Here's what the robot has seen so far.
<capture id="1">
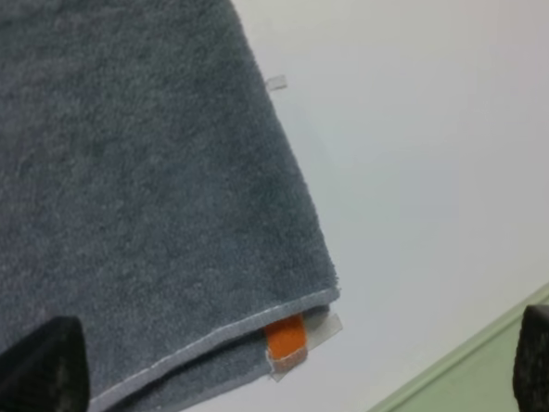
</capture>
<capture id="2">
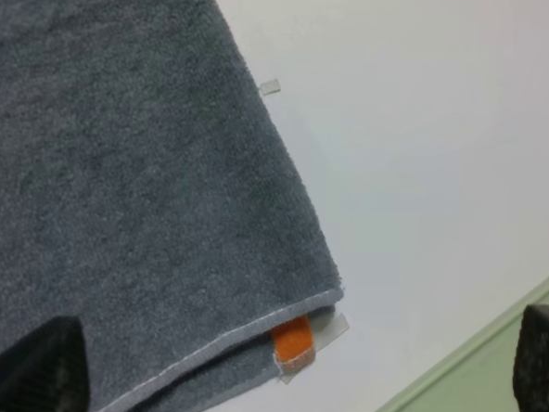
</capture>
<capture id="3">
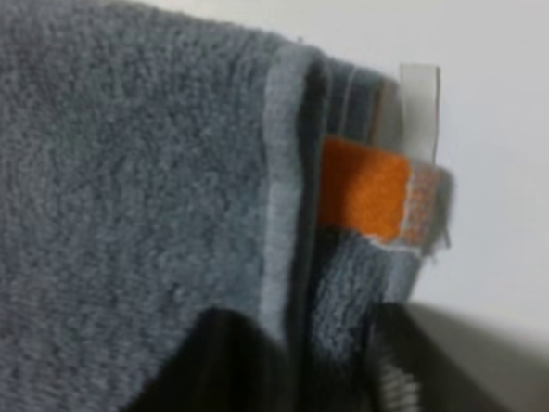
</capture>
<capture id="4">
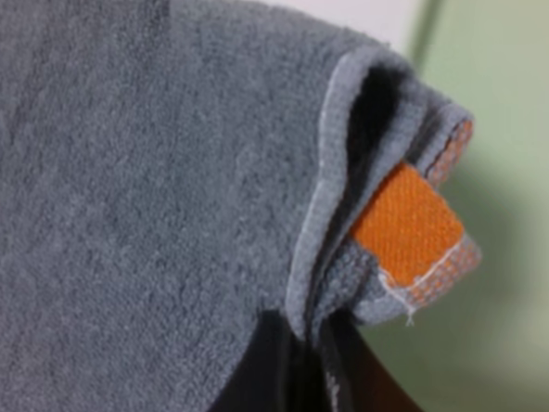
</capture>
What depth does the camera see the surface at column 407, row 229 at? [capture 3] Close to 0.105 meters.
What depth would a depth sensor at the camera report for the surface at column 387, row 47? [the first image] 0.267 meters.
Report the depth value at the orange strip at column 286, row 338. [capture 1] 0.241 meters or so.
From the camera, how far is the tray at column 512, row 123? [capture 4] Depth: 0.205 meters.
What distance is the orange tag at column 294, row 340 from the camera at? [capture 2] I'd say 0.241 meters.
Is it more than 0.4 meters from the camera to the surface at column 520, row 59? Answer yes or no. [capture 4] No
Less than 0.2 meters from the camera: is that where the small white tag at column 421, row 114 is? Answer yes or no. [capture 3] Yes
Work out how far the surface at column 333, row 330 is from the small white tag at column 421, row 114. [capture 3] Roughly 0.045 meters in a straight line.
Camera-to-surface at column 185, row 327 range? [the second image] Close to 0.228 meters.
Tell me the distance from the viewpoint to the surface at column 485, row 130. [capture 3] Somewhere near 0.112 meters.
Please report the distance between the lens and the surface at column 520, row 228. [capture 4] Approximately 0.206 meters.
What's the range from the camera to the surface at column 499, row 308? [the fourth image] Roughly 0.208 meters from the viewpoint.
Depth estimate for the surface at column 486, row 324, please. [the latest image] 0.209 meters, roughly.
